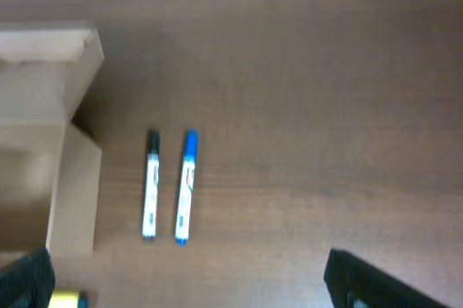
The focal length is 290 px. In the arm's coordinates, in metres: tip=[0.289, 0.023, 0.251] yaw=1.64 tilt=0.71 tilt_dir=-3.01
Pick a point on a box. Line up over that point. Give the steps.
Box: at (6, 161)
Going straight down, the gripper lands at: (205, 247)
Offset right in the image ~ -0.274 m
Offset up in the image ~ 0.111 m
Image right, in the arm's axes = (cos(yaw), sin(yaw)) = (cos(1.64), sin(1.64)) = (-0.069, 0.998)
Image up, in the arm's axes = (-sin(yaw), cos(yaw)) = (-0.998, -0.069)
Move = offset right * image right + offset up * image up = -0.274 * (-0.069, 0.998) + 0.111 * (-0.998, -0.069) = (-0.092, -0.281) m
Target = tip + move = (0.289, 0.023) + (-0.092, -0.281) = (0.197, -0.258) m
Length of the move = sqrt((-0.092)**2 + (-0.281)**2) = 0.296 m
Lined up already (within 0.02 m)? 0.296 >= 0.02, so no
